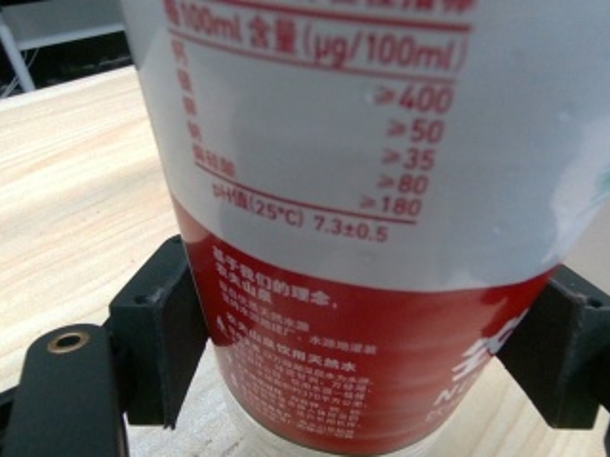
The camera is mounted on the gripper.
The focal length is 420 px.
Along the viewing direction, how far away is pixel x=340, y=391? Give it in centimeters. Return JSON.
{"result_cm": 6.3}
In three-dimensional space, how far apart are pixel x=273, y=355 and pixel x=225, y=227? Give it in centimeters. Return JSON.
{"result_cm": 2.3}
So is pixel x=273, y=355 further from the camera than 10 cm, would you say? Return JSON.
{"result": false}
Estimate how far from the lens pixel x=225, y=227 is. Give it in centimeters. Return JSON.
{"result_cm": 5.0}
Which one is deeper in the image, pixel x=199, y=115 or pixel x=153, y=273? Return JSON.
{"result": "pixel x=153, y=273"}
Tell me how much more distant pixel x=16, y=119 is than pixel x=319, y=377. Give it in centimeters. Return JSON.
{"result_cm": 22.9}
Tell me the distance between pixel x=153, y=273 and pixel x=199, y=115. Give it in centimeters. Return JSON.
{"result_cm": 4.3}
